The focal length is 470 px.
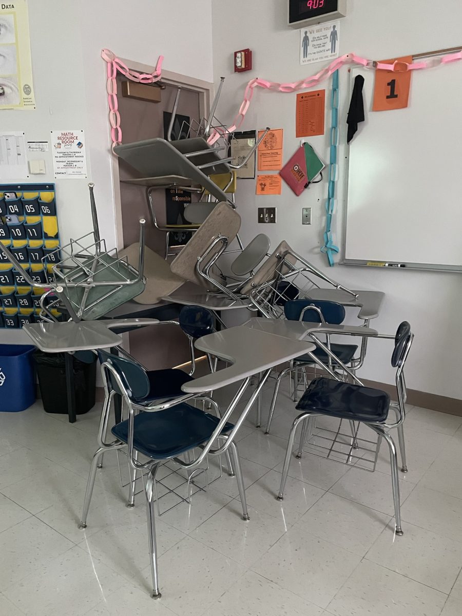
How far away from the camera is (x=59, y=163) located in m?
3.00

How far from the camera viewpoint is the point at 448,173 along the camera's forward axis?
112 inches

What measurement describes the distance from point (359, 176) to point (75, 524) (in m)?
2.67

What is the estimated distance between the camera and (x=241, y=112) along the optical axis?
11.9 ft

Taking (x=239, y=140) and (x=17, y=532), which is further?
(x=239, y=140)

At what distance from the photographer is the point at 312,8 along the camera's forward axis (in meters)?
3.10

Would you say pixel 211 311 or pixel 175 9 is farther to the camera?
pixel 175 9

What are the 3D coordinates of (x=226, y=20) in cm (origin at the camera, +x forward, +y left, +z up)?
(365, 3, 225)

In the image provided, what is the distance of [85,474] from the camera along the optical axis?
2.42m

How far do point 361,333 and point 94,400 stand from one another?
1968 millimetres

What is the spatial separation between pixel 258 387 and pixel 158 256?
57.6 inches

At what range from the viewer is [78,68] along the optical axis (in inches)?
112

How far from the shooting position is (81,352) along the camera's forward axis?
89.8 inches

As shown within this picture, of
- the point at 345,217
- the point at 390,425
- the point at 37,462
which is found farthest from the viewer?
the point at 345,217

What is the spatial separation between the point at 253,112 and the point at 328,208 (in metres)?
1.02

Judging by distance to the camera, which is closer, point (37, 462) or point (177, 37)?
point (37, 462)

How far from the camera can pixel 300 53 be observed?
3312 millimetres

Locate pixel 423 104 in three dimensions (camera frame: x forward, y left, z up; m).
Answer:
(2.87, -1.19, 1.25)

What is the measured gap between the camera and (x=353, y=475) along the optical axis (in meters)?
2.40

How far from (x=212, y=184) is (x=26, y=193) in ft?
4.00

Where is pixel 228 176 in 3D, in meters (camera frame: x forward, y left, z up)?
(3.80, 0.02, 1.07)

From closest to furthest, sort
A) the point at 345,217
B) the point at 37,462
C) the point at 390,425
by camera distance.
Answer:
1. the point at 390,425
2. the point at 37,462
3. the point at 345,217

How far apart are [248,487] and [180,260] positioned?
1.30m
